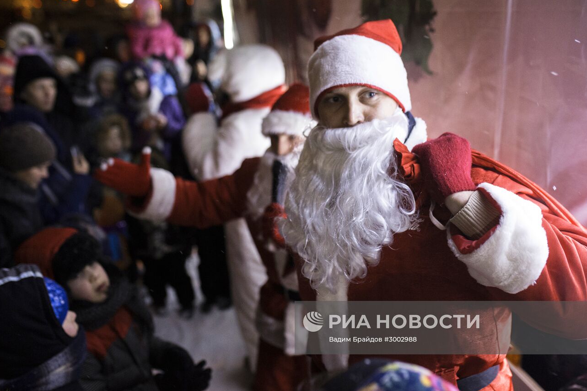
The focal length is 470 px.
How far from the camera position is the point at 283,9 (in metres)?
2.40

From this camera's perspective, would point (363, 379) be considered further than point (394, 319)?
No

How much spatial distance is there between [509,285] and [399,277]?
0.74 feet

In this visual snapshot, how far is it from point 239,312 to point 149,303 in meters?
0.93

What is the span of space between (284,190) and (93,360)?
70cm

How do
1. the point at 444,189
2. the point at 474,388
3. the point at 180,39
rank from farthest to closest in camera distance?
the point at 180,39 > the point at 474,388 > the point at 444,189

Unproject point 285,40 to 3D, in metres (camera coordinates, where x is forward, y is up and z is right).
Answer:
(2.45, 0.81, -0.04)

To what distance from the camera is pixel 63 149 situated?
2.76 m

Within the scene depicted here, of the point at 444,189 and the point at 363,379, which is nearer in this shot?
the point at 363,379

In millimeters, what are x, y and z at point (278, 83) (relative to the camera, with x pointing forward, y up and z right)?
(2383, 568, -74)

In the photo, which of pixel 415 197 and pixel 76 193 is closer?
pixel 415 197

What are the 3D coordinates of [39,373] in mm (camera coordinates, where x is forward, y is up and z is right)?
(1097, -412, -587)

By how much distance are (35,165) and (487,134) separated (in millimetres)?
1675

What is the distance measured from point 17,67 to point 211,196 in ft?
6.51

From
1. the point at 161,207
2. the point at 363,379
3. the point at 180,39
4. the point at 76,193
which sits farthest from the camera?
the point at 180,39

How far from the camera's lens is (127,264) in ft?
9.24

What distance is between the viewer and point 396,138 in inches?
35.8

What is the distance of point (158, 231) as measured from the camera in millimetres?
2683

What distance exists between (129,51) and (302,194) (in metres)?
3.39

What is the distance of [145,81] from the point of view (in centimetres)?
310

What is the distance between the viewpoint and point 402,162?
847 millimetres

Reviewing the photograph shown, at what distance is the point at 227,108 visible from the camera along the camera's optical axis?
2.49m

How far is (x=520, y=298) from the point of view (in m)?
0.81
